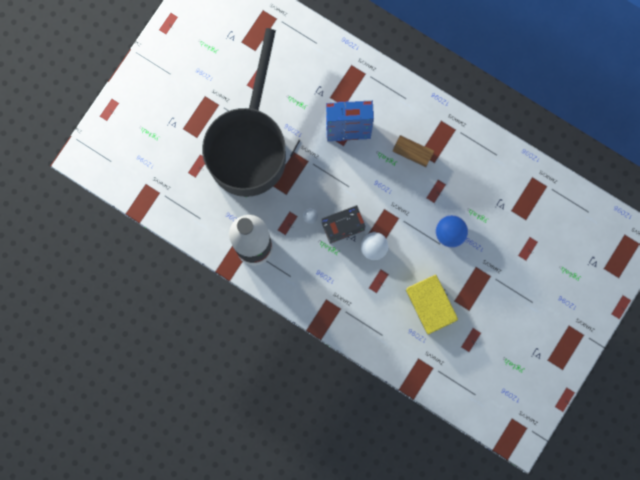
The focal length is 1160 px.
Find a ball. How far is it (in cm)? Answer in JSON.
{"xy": [374, 246], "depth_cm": 235.7}
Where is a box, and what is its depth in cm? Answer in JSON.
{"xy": [349, 120], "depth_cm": 227.2}
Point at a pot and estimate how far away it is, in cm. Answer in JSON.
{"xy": [247, 141], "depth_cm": 244.1}
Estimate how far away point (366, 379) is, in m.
3.072
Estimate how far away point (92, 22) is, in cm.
321.0
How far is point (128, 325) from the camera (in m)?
3.094
